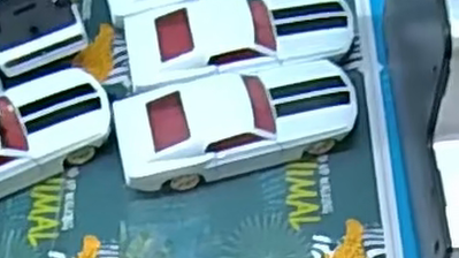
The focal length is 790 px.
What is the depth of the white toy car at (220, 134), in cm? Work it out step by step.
Opposite edges: (119, 152), (356, 92)
Physical size ≈ 13.4 cm
Apparent size = sqrt((356 - 119)^2 + (152 - 92)^2) = 244 px
Distance from the camera = focal length * physical size / apparent size = 790 * 13.4 / 244 = 43.4 cm
